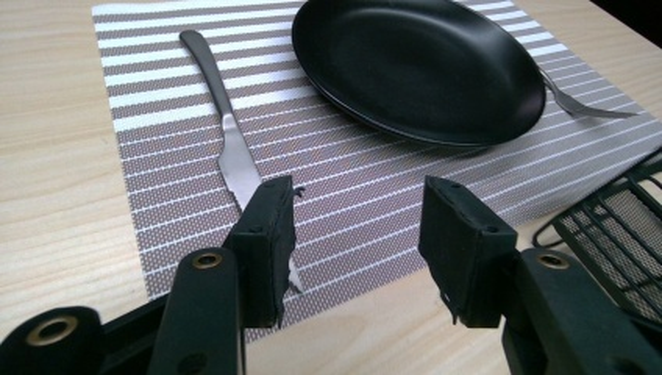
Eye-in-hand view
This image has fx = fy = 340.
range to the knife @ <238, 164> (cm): 21.2
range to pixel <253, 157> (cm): 21.9
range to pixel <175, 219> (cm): 18.7
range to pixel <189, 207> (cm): 19.3
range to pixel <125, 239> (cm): 17.7
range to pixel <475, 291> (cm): 7.6
